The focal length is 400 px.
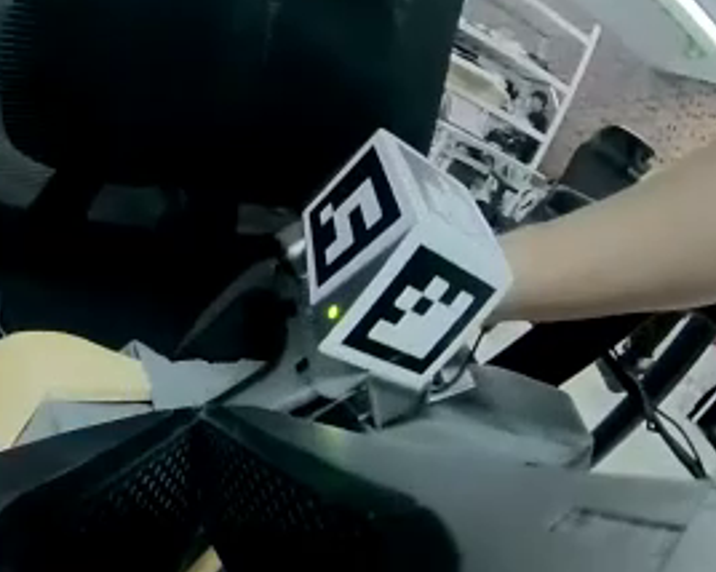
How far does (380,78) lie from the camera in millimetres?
351

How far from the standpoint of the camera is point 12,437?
161mm

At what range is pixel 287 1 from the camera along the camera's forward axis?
263 millimetres

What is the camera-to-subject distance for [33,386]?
0.578 feet

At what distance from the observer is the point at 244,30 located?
254mm

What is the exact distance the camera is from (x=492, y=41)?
2710mm

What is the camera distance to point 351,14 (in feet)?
0.991

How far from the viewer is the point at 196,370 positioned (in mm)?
241

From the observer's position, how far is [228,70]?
0.264m
